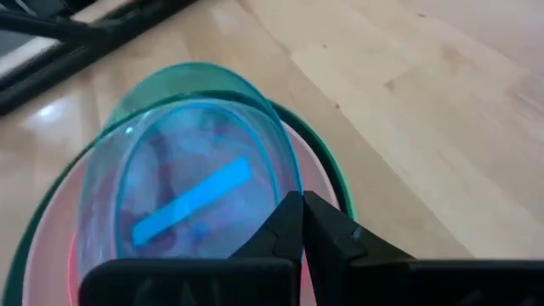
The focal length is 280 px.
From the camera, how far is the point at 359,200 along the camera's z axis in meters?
0.204

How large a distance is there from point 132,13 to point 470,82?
0.432 meters

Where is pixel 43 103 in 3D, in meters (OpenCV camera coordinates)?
(-0.330, -0.074, 0.390)

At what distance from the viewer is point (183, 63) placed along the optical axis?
344 mm

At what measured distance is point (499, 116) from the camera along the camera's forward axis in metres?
0.204

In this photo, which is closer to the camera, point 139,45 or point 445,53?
point 445,53

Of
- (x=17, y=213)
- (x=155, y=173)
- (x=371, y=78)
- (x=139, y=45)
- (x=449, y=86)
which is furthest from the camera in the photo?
(x=139, y=45)

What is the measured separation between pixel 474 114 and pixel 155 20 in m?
0.418

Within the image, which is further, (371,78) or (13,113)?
(13,113)

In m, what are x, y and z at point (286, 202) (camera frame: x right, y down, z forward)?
(0.004, 0.016, 0.093)

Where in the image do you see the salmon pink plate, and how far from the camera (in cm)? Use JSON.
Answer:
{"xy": [51, 256], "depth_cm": 17.6}

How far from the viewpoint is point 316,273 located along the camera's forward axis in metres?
0.082

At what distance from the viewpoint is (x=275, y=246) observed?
0.205 ft

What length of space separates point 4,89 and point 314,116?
18.36 inches

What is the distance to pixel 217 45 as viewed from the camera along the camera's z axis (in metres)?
0.343

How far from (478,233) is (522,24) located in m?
0.196

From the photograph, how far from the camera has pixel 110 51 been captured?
40.4 centimetres

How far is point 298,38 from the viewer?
30.8 centimetres
